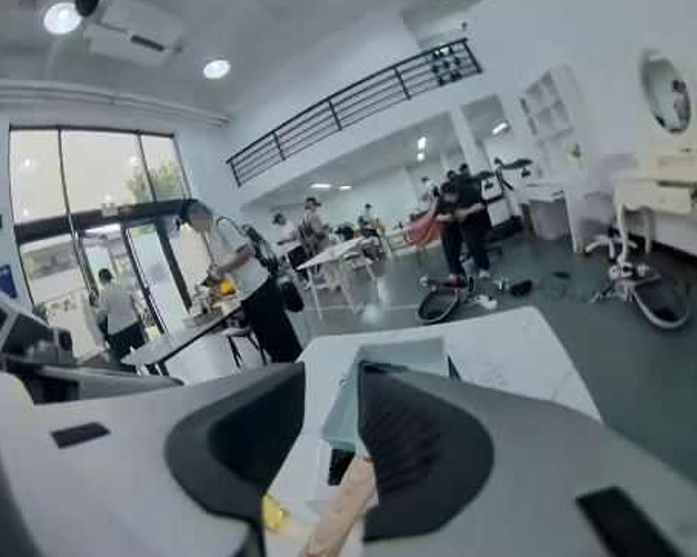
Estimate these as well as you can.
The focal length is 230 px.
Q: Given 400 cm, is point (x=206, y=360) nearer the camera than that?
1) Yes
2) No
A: 1) Yes
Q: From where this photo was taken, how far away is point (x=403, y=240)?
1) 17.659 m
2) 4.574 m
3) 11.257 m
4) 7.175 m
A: 2) 4.574 m
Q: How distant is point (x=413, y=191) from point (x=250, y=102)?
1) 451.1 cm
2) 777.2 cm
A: 1) 451.1 cm
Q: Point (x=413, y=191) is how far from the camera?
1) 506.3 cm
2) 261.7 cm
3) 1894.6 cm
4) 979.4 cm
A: 1) 506.3 cm
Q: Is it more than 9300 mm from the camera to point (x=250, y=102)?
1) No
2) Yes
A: 1) No
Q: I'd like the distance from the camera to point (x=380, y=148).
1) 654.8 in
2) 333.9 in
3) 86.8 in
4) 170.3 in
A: 4) 170.3 in
